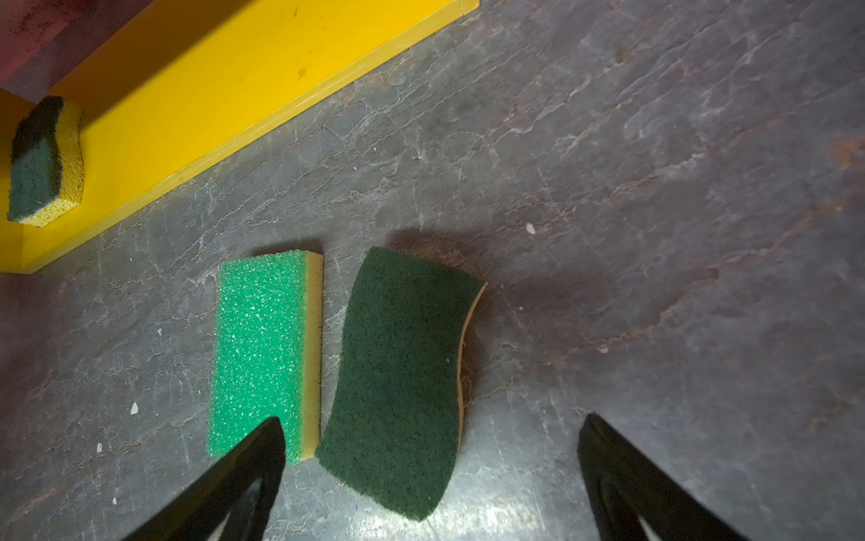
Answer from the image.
[INFO] Wrist-cam up/down from the gripper axis toward the dark green wavy sponge located at (389,444): down
[INFO] fingertip-to-bright green-topped rectangular sponge located at (268,316) lateral offset (centimetres; count right as positive): -9
[INFO] tool tip to the bright green-topped rectangular sponge located at (268,316) along axis (centimetres): 9
[INFO] sensor-to-dark green wavy sponge located at (389,444) distance (centimetres): 14
